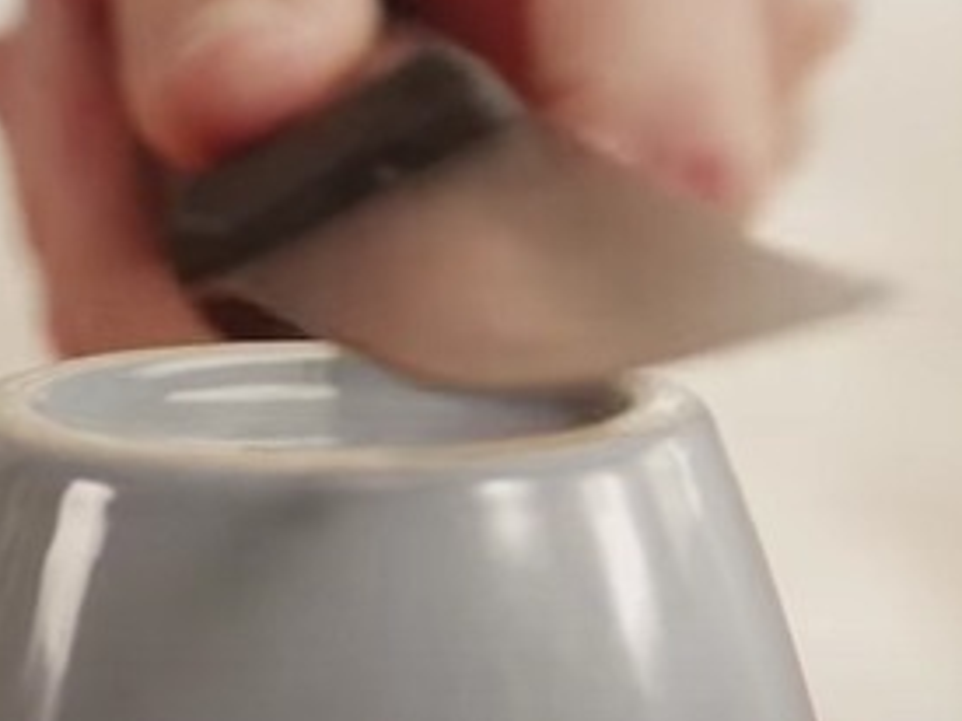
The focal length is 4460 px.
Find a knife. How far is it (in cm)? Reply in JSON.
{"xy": [474, 236], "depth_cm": 35.3}
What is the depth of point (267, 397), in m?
0.35
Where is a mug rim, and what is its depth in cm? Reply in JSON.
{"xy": [316, 453], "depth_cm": 32.5}
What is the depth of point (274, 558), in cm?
31.7
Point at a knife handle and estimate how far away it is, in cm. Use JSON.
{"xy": [334, 155], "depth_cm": 37.3}
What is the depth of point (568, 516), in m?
0.32
